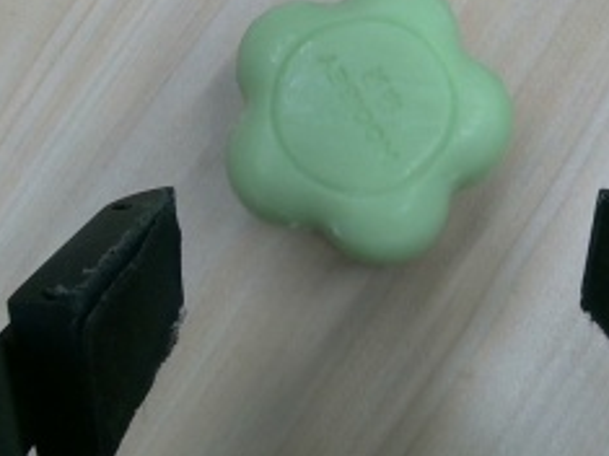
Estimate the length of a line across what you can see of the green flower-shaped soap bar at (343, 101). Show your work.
Real span: about 6.1 cm
Opposite edges: (238, 57), (494, 165)
Span in pixels = sqrt((494 - 238)^2 + (165 - 57)^2) = 278 px
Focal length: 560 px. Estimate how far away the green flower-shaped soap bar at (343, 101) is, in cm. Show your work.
Depth = focal length * real span / span in pixels = 560 * 6.1 / 278 = 12.3 cm
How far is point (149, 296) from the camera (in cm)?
8.2
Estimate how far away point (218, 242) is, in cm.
15.2
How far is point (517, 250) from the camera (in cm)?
14.8
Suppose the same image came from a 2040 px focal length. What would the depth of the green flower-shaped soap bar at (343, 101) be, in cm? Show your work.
Depth = focal length * real span / span in pixels = 2040 * 6.1 / 278 = 44.8 cm
